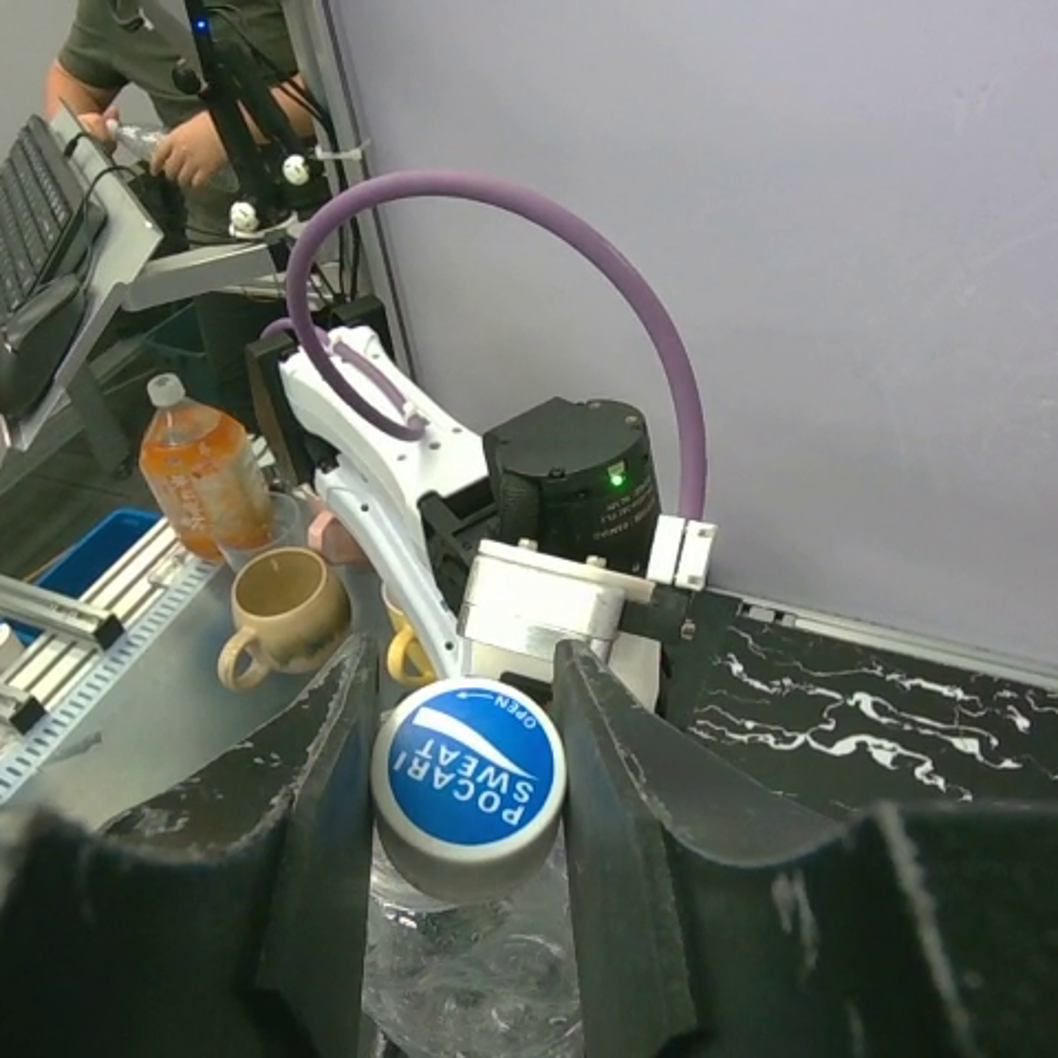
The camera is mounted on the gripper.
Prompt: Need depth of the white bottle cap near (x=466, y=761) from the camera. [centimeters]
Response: Somewhere near 12.2cm.

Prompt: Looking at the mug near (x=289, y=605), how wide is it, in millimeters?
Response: Around 97mm across.

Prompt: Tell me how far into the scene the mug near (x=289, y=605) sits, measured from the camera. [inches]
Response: It's roughly 30.8in from the lens.

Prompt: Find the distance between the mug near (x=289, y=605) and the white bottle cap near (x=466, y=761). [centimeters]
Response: My estimate is 68.4cm.

